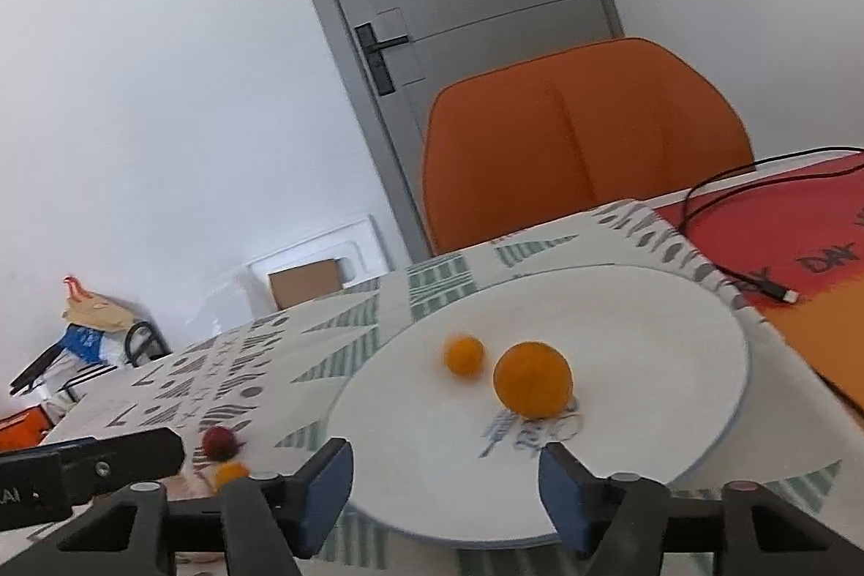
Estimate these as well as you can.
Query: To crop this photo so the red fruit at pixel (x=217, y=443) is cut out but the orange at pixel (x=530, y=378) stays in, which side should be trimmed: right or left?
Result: left
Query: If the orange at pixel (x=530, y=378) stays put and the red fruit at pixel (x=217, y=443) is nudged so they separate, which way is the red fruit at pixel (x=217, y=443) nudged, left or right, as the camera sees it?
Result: left
